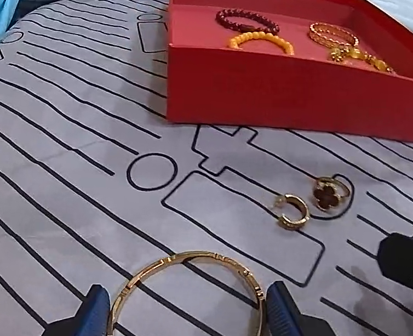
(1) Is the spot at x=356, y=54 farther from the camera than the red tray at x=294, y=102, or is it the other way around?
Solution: the spot at x=356, y=54
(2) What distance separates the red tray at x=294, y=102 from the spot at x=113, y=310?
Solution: ~14.6 cm
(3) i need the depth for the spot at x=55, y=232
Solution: ~13.5 cm
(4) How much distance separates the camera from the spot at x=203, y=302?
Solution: ~12.3 cm
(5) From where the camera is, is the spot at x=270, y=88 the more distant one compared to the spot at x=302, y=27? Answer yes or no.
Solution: no
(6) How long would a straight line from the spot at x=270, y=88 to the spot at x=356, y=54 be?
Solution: ~19.3 cm
